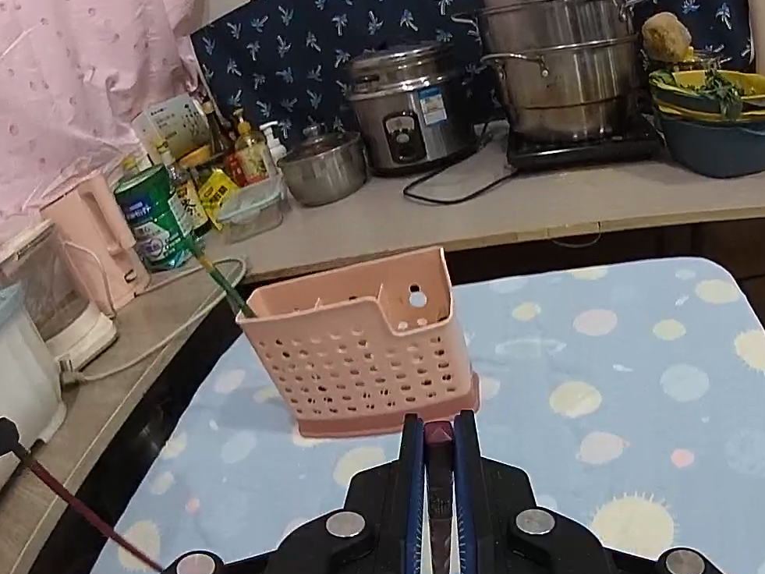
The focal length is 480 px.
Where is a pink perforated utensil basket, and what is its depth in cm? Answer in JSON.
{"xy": [360, 347], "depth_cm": 39.8}
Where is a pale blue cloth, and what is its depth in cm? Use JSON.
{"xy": [681, 435], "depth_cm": 34.9}
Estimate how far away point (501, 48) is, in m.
0.742
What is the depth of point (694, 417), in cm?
35.9
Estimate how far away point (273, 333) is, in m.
0.398
